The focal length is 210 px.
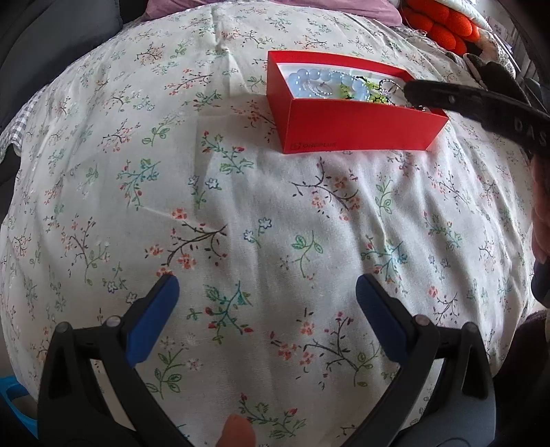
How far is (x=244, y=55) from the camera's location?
22.9 cm

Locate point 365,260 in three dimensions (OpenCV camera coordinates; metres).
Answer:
(0.072, 0.032, 0.140)

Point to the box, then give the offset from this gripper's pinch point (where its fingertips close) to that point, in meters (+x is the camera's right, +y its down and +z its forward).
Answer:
(357, 127), offset (0.076, -0.108, 0.021)

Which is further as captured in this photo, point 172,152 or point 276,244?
point 172,152

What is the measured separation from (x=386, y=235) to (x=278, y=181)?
0.317ft

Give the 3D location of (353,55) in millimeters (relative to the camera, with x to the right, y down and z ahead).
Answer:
(146, -268, 254)

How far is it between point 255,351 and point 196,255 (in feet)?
0.239

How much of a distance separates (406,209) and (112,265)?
9.62 inches

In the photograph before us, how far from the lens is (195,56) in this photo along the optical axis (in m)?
0.231

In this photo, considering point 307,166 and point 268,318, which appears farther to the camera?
point 307,166

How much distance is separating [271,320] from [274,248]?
0.048 m

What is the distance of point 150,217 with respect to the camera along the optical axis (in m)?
0.140

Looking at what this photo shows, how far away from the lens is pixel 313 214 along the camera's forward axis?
5.96 inches

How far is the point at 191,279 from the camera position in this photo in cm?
12.8

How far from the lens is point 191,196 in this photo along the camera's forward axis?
0.148 metres

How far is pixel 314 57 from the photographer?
6.57 inches

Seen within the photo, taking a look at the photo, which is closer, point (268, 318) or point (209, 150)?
point (268, 318)

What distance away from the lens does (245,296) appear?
0.414 ft
